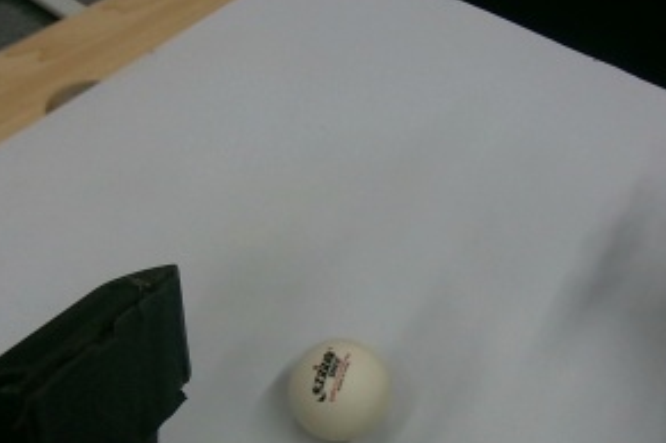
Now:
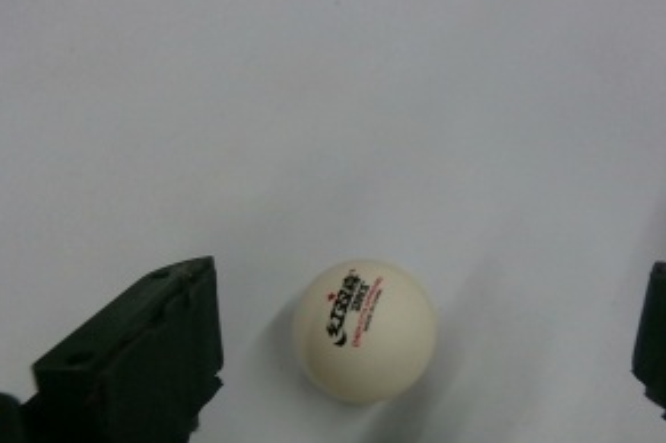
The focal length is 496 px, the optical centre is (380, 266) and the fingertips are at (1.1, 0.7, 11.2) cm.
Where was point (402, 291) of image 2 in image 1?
[364, 361]
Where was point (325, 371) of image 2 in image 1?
[311, 418]
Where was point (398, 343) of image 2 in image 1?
[360, 399]
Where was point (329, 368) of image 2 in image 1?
[314, 417]
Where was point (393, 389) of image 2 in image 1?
[358, 432]
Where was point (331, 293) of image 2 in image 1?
[315, 364]
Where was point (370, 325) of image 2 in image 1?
[341, 387]
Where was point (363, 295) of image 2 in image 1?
[337, 367]
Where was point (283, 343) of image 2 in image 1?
[282, 397]
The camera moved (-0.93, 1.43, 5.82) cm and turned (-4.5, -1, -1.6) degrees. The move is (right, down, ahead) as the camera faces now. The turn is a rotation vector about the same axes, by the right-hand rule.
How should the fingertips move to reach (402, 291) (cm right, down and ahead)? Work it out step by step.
Match in image 1: (364, 361)
Lens distortion: small
Corrected for the turn = (364, 361) rotated by (4.5, 1, 1.6) degrees = (371, 321)
Disparity in x = 371 - 402 = -31 px
Pixels from centre = 371 - 380 = -9 px
Depth = (focal length · move right - pixels from centre · move ahead) / disparity = (496 · (-0.93) - (-9) · 5.82) / (-31) = (-461.28 - (-52.38)) / (-31) = -408.9 / (-31) = 13.2 cm
Right of the camera = (x - centre x) · depth / focal length = (402 - 380) · 13.2 / 496 = 0.6 cm
Down from the camera = (y - centre y) · depth / focal length = (291 - 266) · 13.2 / 496 = 0.7 cm
Offset = (right, down, depth) - fingertips = (0.6, 0.7, 13.2) - (1.1, 0.7, 11.2) = (-0.5, 0.0, 2.0) cm
Between the fingers? no
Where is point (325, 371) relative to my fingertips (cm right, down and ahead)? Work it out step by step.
Match in image 1: (311, 418)
Lens distortion: small
Corrected for the turn = (311, 418) rotated by (4.5, 1, 1.6) degrees = (318, 374)
Disparity in x = 318 - 325 = -7 px, too small to triangulate
Estimated depth ≈ 12.4 cm
Right of the camera = (x - centre x) · depth / focal length = (325 - 380) · 12.4 / 496 = -1.4 cm
Down from the camera = (y - centre y) · depth / focal length = (371 - 266) · 12.4 / 496 = 2.6 cm
Offset = (right, down, depth) - fingertips = (-1.4, 2.6, 12.4) - (1.1, 0.7, 11.2) = (-2.5, 1.9, 1.2) cm
Between the fingers? no
